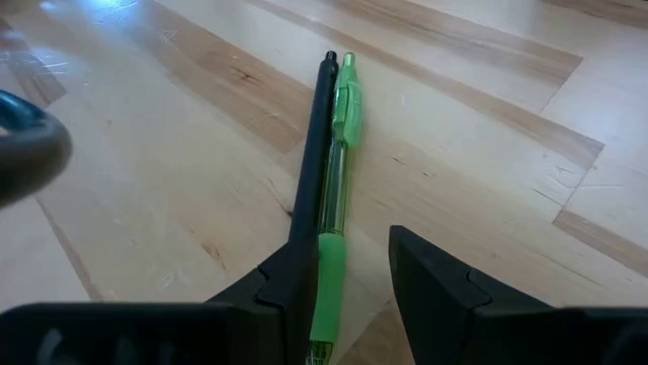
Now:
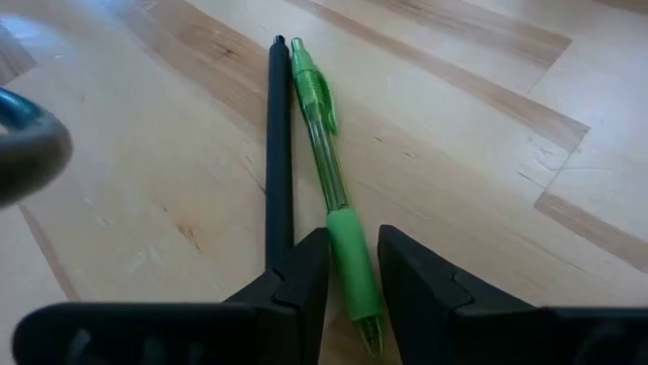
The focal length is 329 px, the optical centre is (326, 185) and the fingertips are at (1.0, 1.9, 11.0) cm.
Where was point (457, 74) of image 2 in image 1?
[468, 93]
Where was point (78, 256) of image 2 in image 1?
[109, 275]
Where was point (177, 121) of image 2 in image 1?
[200, 144]
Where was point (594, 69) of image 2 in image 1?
[606, 86]
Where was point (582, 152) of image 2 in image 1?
[598, 169]
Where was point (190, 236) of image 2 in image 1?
[217, 256]
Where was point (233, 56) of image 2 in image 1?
[251, 80]
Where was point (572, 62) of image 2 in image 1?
[583, 80]
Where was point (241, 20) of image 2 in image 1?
[257, 45]
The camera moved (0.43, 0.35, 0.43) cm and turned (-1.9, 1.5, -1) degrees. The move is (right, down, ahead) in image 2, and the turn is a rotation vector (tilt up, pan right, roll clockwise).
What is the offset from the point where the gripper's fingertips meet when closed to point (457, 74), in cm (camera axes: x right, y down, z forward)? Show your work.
Match in image 1: (468, 93)
Lens distortion: small
With the camera's turn undone = (468, 93) rotated by (1.9, -1.5, 1) degrees = (461, 85)
Disparity in y = 85 - 74 = 11 px
Pixels from centre = 85 - 185 = -100 px
Depth = (focal length * move down - pixels from centre * move ahead) / disparity = (329 * 0.35 - (-100) * 0.43) / 11 = (115.15 - (-43)) / 11 = 158.15 / 11 = 14.4 cm
Right of the camera = (x - centre x) * depth / focal length = (457 - 326) * 14.4 / 329 = 5.7 cm
Down from the camera = (y - centre y) * depth / focal length = (74 - 185) * 14.4 / 329 = -4.9 cm
From the fingertips = (right, down, depth) - fingertips = (5.7, -4.9, 14.4) - (1.0, 1.9, 11.0) = (4.7, -6.8, 3.4) cm
Between the fingers? no
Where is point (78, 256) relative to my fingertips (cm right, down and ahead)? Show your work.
Match in image 1: (109, 275)
Lens distortion: small
With the camera's turn undone = (109, 275) rotated by (1.9, -1.5, 1) degrees = (97, 261)
Disparity in x = 97 - 78 = 19 px
Pixels from centre = 97 - 326 = -229 px
Depth = (focal length * move right - pixels from centre * move ahead) / disparity = (329 * 0.43 - (-229) * 0.43) / 19 = (141.47 - (-98.47)) / 19 = 239.94 / 19 = 12.6 cm
Right of the camera = (x - centre x) * depth / focal length = (78 - 326) * 12.6 / 329 = -9.5 cm
Down from the camera = (y - centre y) * depth / focal length = (256 - 185) * 12.6 / 329 = 2.7 cm
From the fingertips = (right, down, depth) - fingertips = (-9.5, 2.7, 12.6) - (1.0, 1.9, 11.0) = (-10.5, 0.8, 1.6) cm
Between the fingers? no
